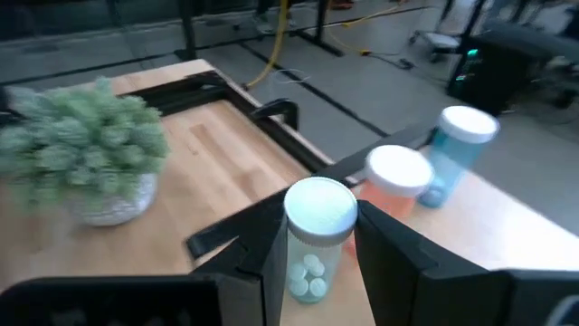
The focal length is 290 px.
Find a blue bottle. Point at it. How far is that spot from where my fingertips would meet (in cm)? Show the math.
Where the fingertips would meet: pixel (324, 213), depth ≈ 10.9 cm
Blue bottle: pixel (469, 127), depth ≈ 15.4 cm
Ahead = object depth - fingertip depth = 15.4 - 10.9 = 4.5 cm
Right of the fingertips ≈ 8.1 cm
Down from the fingertips ≈ -3.7 cm
Distance = sqrt(ahead^2 + right^2 + down^2) = sqrt(4.5^2 + 8.1^2 + (-3.7)^2) = 10.0 cm
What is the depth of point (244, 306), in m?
0.047
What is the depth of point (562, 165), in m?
1.836
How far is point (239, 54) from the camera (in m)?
2.686
